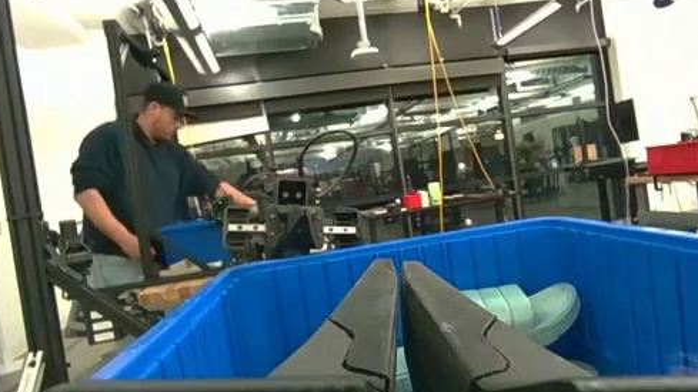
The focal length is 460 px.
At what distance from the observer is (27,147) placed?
0.708m

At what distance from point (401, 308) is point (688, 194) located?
4.150 meters

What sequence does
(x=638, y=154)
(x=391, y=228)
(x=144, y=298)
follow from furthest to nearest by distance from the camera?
(x=391, y=228), (x=638, y=154), (x=144, y=298)

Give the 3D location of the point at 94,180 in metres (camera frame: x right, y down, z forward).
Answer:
(-1.041, -0.064, 1.934)

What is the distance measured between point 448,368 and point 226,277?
1.569 ft

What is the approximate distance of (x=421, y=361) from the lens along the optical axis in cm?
8.5

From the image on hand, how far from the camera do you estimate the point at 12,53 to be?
70.4 cm

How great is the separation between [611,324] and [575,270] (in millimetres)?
77

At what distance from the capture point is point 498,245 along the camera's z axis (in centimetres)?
59.9

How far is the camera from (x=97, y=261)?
1884mm

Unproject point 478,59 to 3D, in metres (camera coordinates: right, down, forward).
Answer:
(1.457, -1.534, 5.160)

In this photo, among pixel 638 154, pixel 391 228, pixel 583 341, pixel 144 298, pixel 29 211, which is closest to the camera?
pixel 583 341

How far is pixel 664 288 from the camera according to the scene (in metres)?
0.399

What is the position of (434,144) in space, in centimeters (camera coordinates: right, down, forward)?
(94.8, -56.7, 511.2)

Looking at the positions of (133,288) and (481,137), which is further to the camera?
(481,137)

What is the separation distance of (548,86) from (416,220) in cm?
228.2

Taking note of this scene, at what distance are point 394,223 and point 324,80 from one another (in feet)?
5.727

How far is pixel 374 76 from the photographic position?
514.2cm

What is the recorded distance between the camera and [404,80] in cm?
513.4

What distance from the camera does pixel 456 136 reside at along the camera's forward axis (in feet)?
16.804

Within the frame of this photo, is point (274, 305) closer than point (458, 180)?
Yes

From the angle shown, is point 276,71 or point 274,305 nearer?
point 274,305

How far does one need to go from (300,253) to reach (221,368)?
20.6 centimetres
